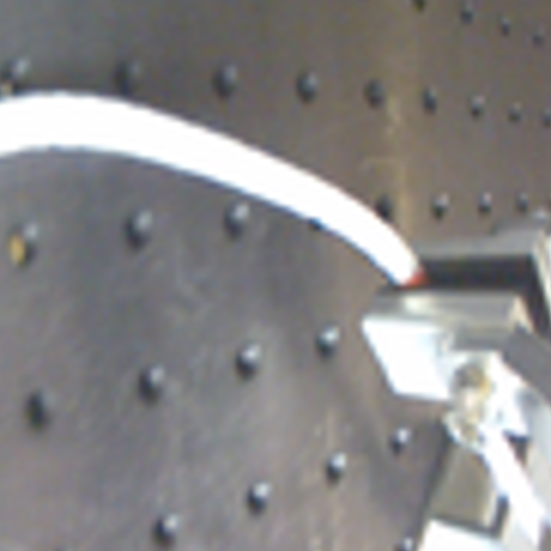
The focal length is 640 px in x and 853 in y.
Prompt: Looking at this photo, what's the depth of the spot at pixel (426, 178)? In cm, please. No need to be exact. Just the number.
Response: 19

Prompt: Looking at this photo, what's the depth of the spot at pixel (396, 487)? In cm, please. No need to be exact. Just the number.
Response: 18

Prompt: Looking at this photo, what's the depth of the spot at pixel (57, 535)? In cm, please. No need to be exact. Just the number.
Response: 12

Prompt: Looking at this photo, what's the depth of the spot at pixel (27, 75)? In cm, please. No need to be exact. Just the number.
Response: 12

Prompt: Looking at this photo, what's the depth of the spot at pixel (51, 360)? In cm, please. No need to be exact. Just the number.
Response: 12

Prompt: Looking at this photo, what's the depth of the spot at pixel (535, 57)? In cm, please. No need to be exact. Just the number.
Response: 23

